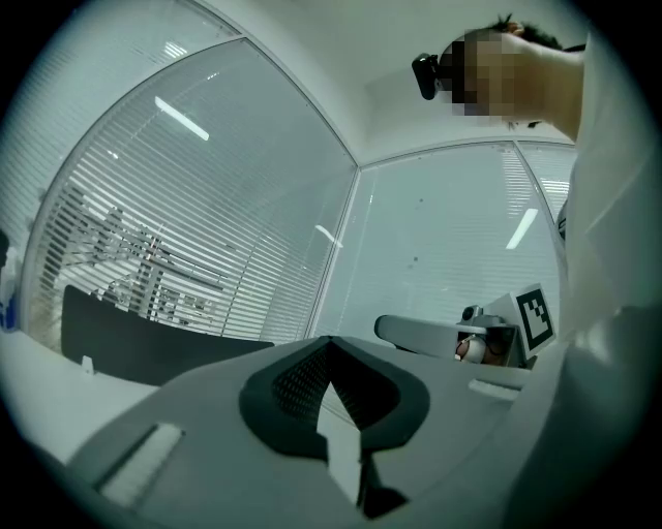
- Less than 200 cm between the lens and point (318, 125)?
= yes
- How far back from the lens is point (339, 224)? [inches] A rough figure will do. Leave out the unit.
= 40
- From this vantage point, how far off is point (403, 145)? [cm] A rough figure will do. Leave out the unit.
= 103
